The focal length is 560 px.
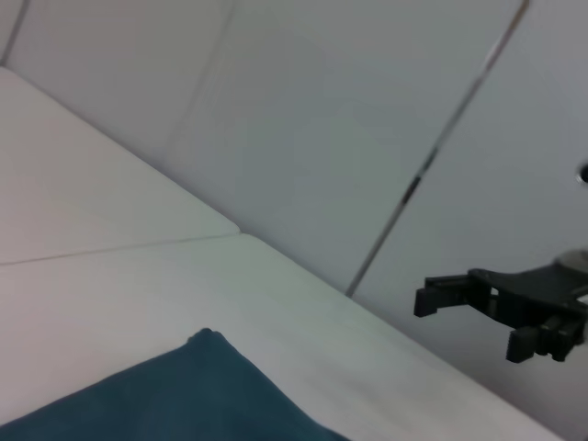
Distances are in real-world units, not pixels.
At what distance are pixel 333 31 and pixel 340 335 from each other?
435 mm

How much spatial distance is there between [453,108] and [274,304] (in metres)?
0.364

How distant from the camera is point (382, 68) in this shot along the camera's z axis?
79.3 cm

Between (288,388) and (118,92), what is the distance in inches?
25.80

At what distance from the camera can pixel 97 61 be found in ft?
3.182

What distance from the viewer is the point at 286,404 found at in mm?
453

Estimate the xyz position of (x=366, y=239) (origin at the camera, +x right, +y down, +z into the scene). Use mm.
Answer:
(116, 22, 825)

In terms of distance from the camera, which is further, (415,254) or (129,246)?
(415,254)

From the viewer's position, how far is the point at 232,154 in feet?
2.926

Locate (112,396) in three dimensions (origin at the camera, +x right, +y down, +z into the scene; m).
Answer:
(-0.118, 0.116, 0.379)

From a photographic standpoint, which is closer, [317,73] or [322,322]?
[322,322]

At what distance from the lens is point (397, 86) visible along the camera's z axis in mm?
789

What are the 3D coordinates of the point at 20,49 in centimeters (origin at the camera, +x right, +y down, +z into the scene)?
(-48.4, -31.8, 102.4)

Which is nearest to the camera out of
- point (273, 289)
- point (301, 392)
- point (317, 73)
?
point (301, 392)

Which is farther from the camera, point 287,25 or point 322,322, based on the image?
point 287,25

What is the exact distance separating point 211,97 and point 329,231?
28.7cm

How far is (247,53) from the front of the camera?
866mm

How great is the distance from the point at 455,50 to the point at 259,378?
1.727 ft

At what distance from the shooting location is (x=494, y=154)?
75.4cm

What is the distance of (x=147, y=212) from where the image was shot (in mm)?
736

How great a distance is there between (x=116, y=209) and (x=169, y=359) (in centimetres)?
30.2

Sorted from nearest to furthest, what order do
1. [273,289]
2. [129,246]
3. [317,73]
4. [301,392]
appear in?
[301,392], [129,246], [273,289], [317,73]

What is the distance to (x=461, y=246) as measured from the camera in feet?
2.560
